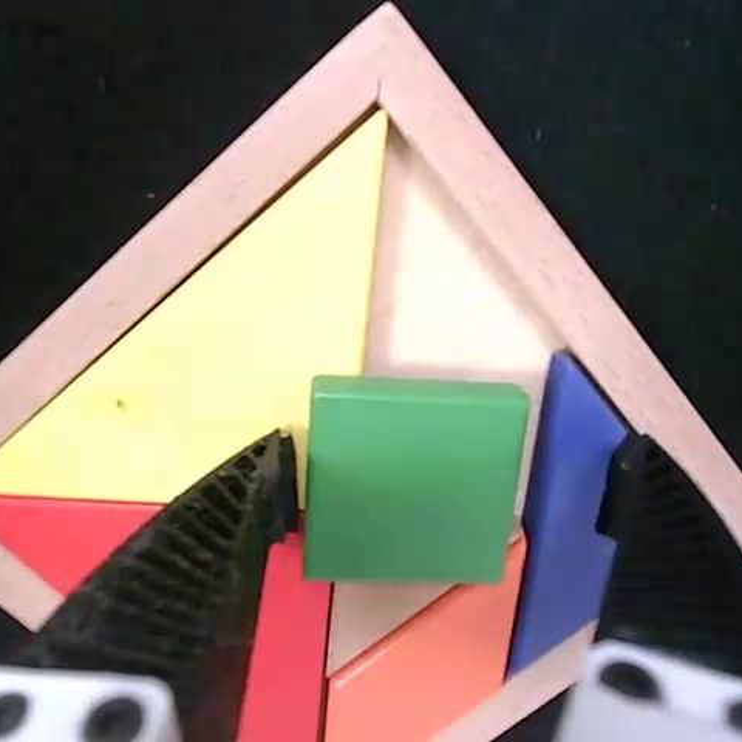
<question>Hey, how wide's the green square at (x=413, y=481), in cm?</question>
<answer>3.5</answer>
<question>Estimate how far the yellow triangle at (x=228, y=371) lies from the square wooden tray at (x=489, y=172) in the physical scene. Answer in cm.</question>
<answer>5.7</answer>
<question>Compute the depth of the green square at (x=413, y=481) in camera coordinates. Answer in cm.</question>
<answer>11.7</answer>
<question>Depth reading at the square wooden tray at (x=489, y=172), in cm?</question>
<answer>11.8</answer>
